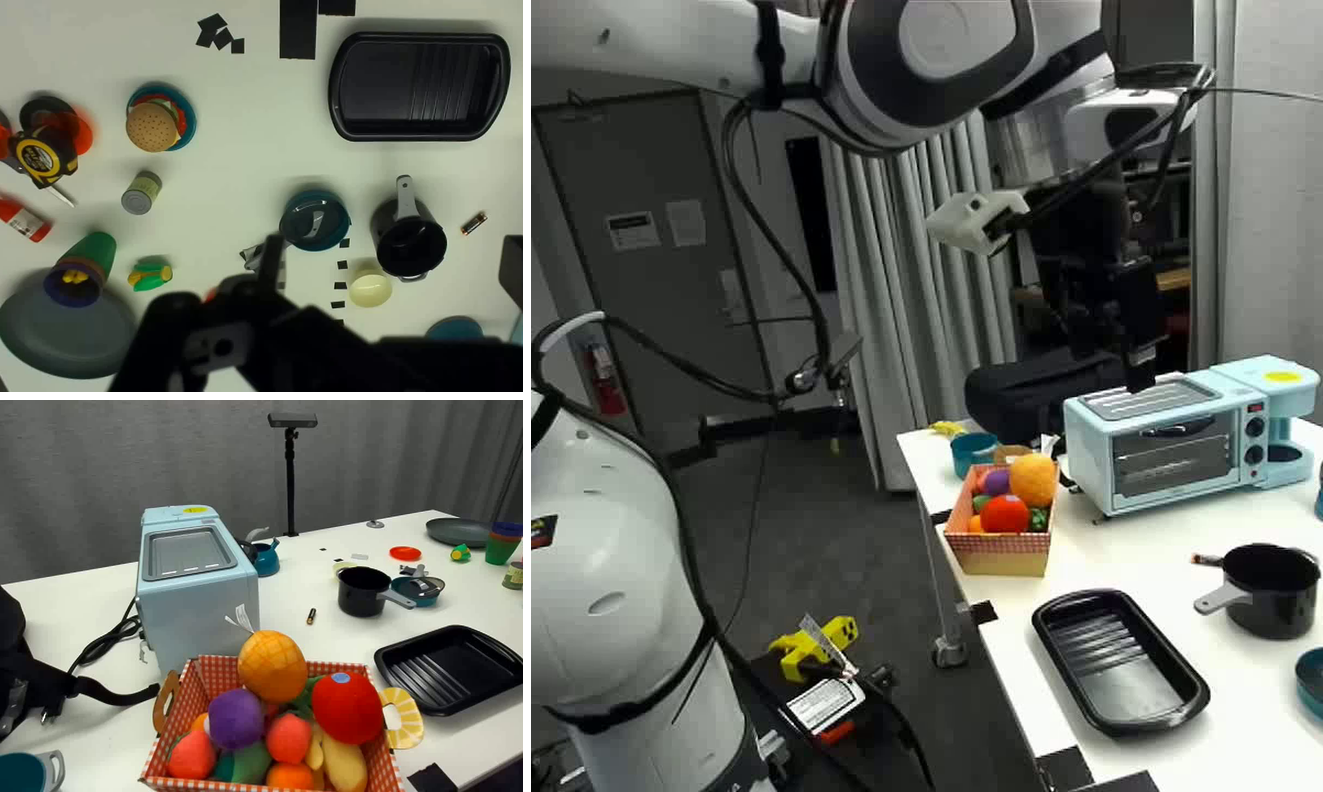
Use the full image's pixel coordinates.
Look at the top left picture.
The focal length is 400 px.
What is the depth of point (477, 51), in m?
0.565
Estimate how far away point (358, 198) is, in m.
0.679
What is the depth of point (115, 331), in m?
0.790
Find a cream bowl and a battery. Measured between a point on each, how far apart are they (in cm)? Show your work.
Cream bowl: pixel (370, 290), depth ≈ 76.0 cm
Battery: pixel (474, 223), depth ≈ 70.8 cm
Difference across the image ≈ 21.9 cm
Depth difference = 76.0 − 70.8 = 5.2 cm
Distance = √(difference across the image² + depth difference²) = √(21.9² + 5.2²) = 22.5 cm
